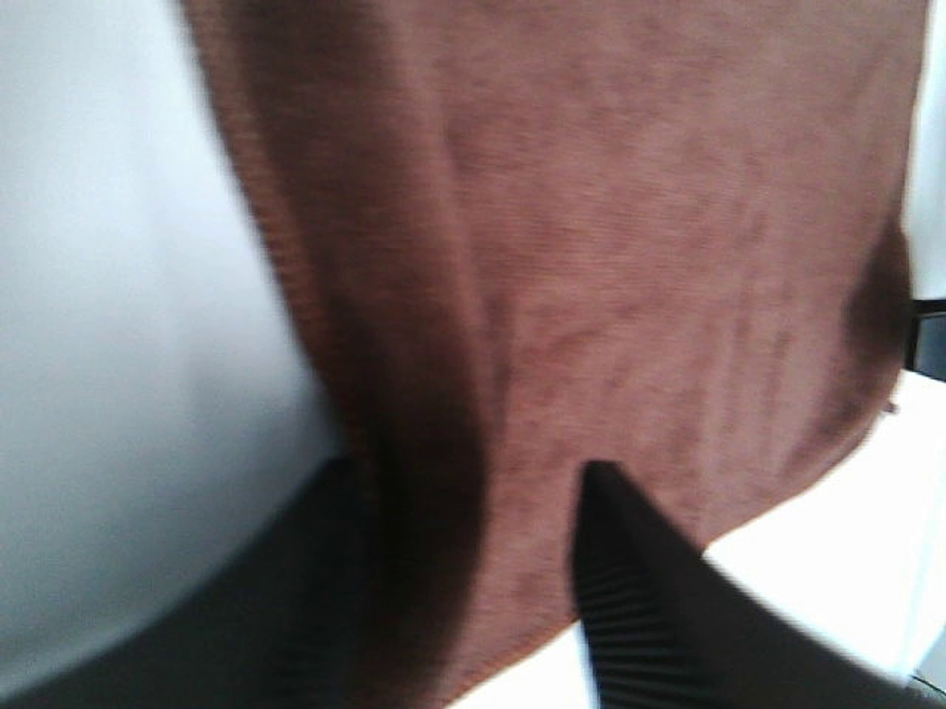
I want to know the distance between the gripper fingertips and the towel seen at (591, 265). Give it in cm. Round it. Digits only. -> 7
